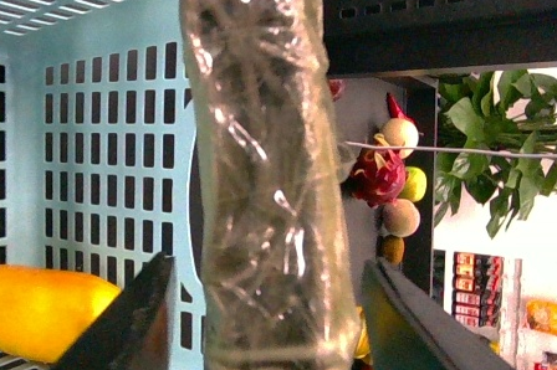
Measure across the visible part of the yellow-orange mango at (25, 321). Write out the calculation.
Real span: about 5.6 cm
Edge pixels: (21, 356), (32, 267)
Span in pixels = sqrt((32 - 21)^2 + (356 - 267)^2) = 90 px
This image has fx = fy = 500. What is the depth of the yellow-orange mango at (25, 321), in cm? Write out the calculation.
Distance = focal length * real span / span in pixels = 500 * 5.6 / 90 = 31.1 cm
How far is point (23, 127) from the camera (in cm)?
35.9
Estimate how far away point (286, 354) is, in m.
0.08
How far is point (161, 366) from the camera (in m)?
0.08
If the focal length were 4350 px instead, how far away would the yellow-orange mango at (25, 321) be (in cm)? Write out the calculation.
Distance = focal length * real span / span in pixels = 4350 * 5.6 / 90 = 270.7 cm
